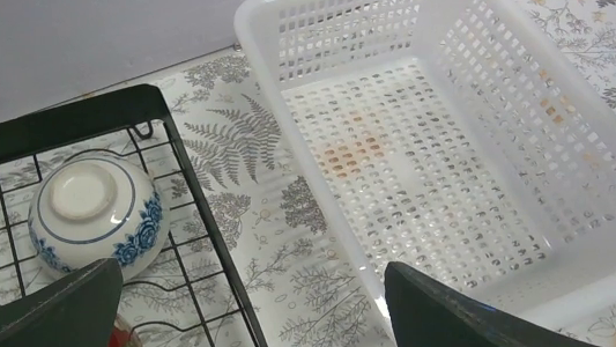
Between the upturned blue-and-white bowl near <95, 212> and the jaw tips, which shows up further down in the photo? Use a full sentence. The jaw tips are further down in the photo.
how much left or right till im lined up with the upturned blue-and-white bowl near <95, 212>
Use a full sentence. Taken left-right from the claw, the upturned blue-and-white bowl near <95, 212> is located 4.7 in to the left.
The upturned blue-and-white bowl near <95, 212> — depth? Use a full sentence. The upturned blue-and-white bowl near <95, 212> appears at a camera distance of 13.2 in.
